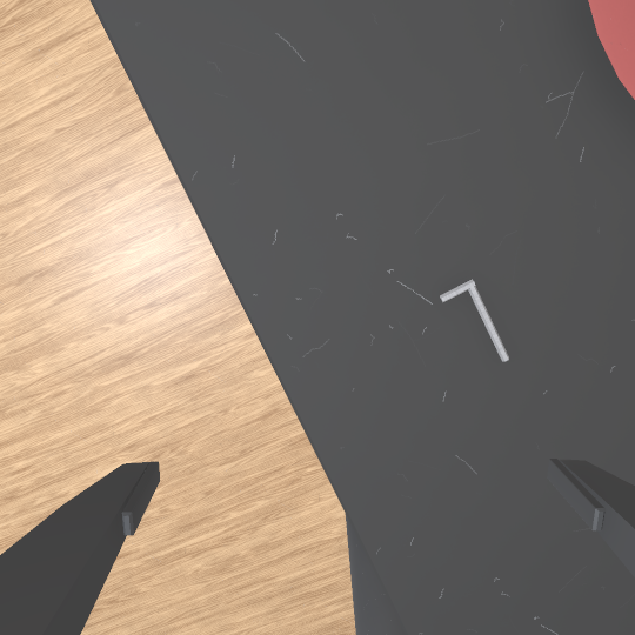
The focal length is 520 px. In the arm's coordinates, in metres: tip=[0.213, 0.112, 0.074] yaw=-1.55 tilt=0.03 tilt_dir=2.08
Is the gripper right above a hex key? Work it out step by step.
Hex key: at (482, 313)
Spot straight below the gripper: (333, 314)
Gap right in the image: about 0.074 m
Gap up in the image: about 0.001 m
Image right, in the arm's axes = (cos(yaw), sin(yaw)) = (cos(-1.55), sin(-1.55)) = (0.021, -1.000)
Image up, in the arm's axes = (-sin(yaw), cos(yaw)) = (1.000, 0.021)
Move = gap right * image right + gap up * image up = 0.074 * (0.021, -1.000) + 0.001 * (1.000, 0.021) = (0.003, -0.074) m
New position = tip + move = (0.213, 0.112) + (0.003, -0.074) = (0.216, 0.038) m
Distance to move = sqrt(0.003^2 + (-0.074)^2) = 0.074 m
Lined up (within 0.02 m)? 0.074 >= 0.02, so no
